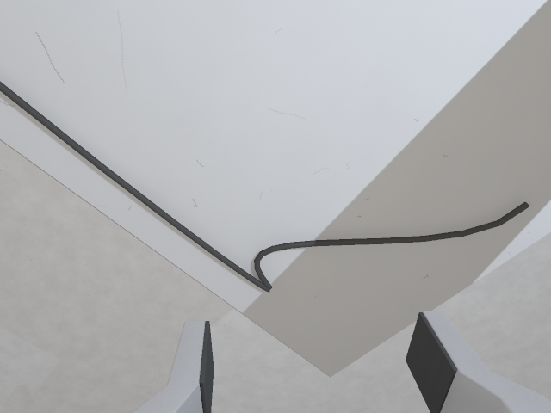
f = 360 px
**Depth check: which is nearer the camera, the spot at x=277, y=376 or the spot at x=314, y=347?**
The spot at x=314, y=347

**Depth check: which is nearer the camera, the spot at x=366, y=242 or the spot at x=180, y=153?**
The spot at x=180, y=153

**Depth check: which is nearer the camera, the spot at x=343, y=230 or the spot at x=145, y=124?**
The spot at x=145, y=124

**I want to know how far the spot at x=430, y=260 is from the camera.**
Approx. 259 mm

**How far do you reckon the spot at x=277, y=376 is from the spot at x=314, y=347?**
Approx. 1240 mm

